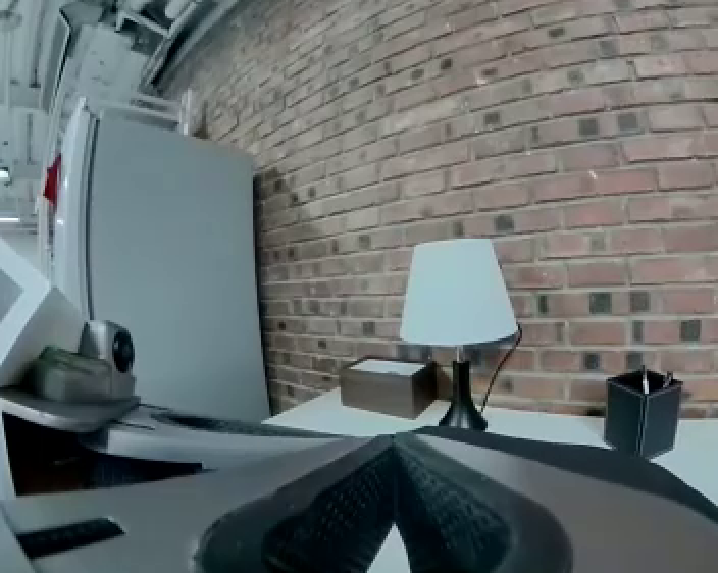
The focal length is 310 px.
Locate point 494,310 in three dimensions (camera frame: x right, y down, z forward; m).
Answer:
(0.222, 0.041, 0.475)

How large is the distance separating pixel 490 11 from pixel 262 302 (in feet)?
3.765

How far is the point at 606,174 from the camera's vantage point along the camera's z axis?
0.471 metres

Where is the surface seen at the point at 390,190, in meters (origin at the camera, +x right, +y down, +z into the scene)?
(0.079, -0.249, 0.773)

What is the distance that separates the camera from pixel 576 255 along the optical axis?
52.3 centimetres

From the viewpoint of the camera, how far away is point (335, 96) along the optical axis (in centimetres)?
86.6

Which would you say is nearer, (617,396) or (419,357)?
(617,396)

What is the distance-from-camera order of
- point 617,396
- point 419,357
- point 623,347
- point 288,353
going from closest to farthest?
1. point 617,396
2. point 623,347
3. point 419,357
4. point 288,353

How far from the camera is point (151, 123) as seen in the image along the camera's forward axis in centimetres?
129.5

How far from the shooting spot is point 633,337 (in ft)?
1.513

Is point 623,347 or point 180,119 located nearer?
point 623,347

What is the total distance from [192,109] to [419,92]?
1.238 m

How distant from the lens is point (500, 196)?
60.8 centimetres

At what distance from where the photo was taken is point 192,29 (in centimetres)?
158.1

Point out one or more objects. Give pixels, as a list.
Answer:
- backpack (659,492)

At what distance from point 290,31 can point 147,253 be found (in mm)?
968

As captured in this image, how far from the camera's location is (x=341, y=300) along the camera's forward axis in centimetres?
89.5

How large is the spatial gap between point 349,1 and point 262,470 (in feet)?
4.094
